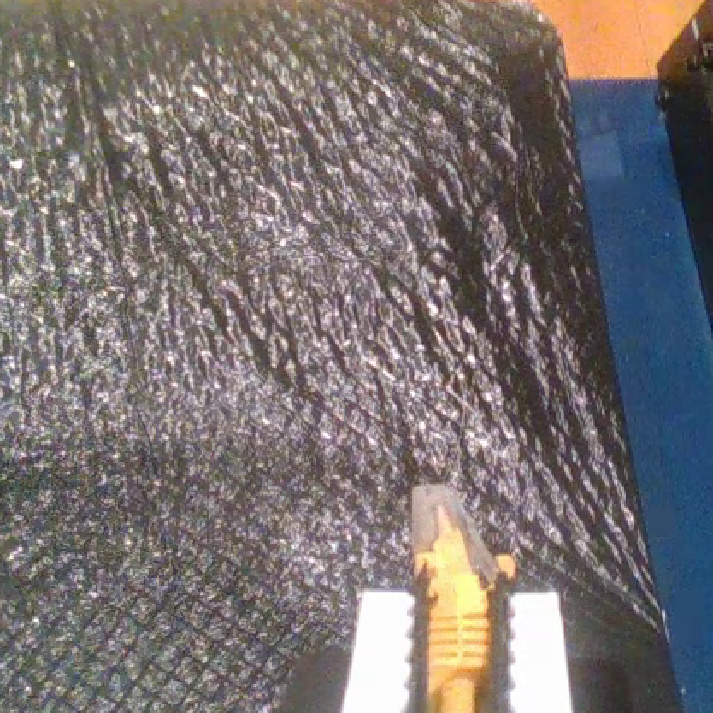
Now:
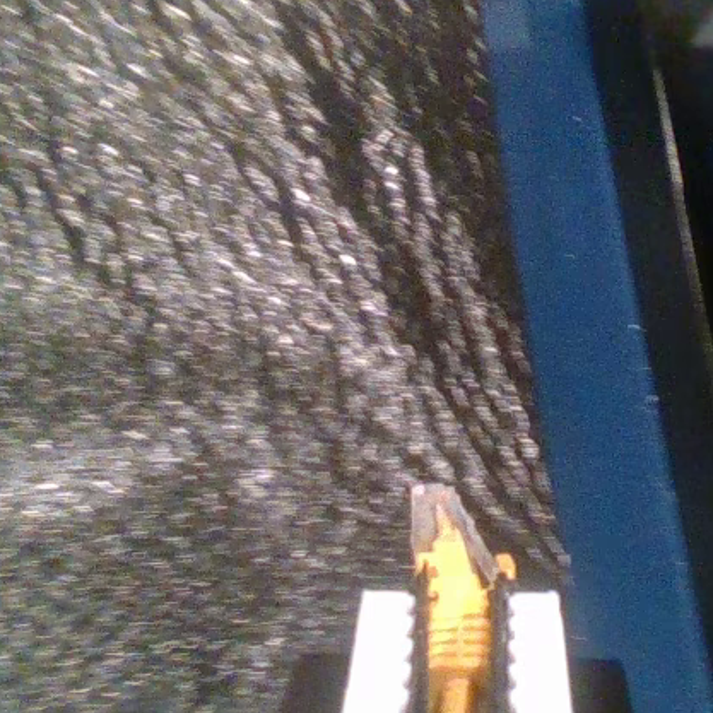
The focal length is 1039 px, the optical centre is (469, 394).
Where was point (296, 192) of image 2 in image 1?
[428, 306]
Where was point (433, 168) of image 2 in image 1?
[538, 282]
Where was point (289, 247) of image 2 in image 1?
[422, 350]
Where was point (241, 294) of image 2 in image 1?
[385, 389]
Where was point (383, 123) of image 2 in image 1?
[498, 248]
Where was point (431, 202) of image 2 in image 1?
[538, 310]
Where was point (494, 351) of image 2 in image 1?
[595, 433]
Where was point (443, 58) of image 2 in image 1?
[545, 193]
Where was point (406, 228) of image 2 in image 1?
[517, 332]
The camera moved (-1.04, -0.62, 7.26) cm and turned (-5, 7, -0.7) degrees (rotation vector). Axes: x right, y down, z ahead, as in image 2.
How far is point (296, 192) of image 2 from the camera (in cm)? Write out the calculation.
Match in image 1: (428, 306)
Lens distortion: small
Corrected for the turn = (428, 306) rotated by (5, -7, 0.7) degrees = (300, 211)
Shift in y = 211 - 192 = 19 px
Pixels from centre = 211 - 394 = -183 px
Depth = (focal length · move down - pixels from centre · move ahead) / shift = (1039 · (-0.62) - (-183) · 7.26) / 19 = (-644.18 - (-1328.58)) / 19 = 684.4 / 19 = 36.0 cm
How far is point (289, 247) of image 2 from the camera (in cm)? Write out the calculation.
Match in image 1: (422, 350)
Lens distortion: small
Corrected for the turn = (422, 350) rotated by (5, -7, 0.7) degrees = (294, 256)
Shift in y = 256 - 247 = 9 px, too small to triangulate
Depth by eye ≈ 35.4 cm
